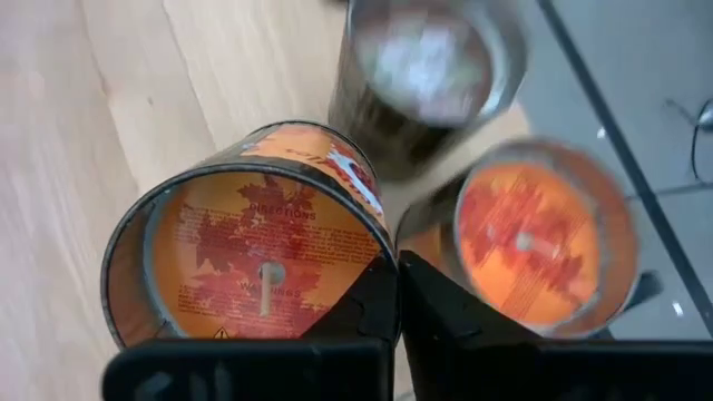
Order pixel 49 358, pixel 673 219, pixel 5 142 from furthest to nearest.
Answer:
pixel 673 219 > pixel 5 142 > pixel 49 358

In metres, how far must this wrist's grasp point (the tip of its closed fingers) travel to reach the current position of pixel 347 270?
0.019

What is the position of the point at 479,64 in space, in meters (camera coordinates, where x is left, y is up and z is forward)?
(-0.053, 0.061, 0.157)

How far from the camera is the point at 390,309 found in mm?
69

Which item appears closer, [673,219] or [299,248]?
[299,248]

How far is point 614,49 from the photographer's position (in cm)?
154.4

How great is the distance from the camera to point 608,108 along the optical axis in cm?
147.3

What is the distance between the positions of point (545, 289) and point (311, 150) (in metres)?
0.103

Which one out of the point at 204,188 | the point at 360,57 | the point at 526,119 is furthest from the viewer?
the point at 526,119

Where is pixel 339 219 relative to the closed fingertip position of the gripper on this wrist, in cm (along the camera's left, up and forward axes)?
(1.7, 1.3, 0.9)

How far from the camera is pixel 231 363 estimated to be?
3.5cm

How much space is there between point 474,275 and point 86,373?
0.341 metres

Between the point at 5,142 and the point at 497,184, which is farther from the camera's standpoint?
the point at 5,142

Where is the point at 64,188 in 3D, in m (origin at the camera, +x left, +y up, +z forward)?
(0.269, 0.014, 0.325)

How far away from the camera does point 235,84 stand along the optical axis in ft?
0.712

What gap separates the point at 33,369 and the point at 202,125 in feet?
0.821

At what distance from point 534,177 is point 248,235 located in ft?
0.378

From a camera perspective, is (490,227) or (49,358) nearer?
(490,227)

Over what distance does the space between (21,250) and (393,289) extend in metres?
0.381

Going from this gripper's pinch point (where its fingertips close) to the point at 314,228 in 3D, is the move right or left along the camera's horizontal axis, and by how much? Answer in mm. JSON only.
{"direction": "left", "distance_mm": 25}

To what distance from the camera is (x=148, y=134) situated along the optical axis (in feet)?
1.136

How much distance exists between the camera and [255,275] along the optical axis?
0.121 m

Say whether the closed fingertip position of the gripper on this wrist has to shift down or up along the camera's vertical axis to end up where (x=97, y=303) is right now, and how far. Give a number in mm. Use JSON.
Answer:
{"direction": "down", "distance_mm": 69}

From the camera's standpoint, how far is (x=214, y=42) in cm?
22.0

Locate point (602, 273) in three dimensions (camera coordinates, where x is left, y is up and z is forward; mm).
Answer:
(-96, -28, 141)

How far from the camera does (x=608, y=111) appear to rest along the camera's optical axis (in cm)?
147.0

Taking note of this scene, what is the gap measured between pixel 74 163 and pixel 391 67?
1.096 feet
